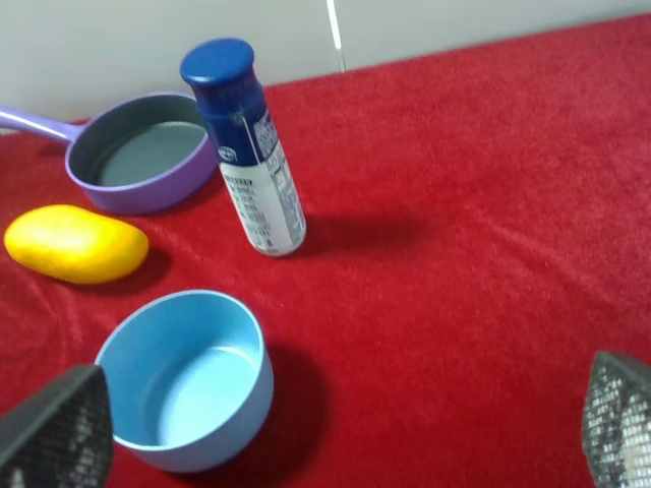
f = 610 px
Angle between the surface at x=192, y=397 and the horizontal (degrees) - 1°
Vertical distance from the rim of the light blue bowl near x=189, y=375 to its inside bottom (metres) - 0.053 m
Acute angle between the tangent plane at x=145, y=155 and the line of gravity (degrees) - 89°
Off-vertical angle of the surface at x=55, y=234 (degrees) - 75°
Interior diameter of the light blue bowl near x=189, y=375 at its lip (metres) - 0.108 m
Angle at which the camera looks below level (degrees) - 47°
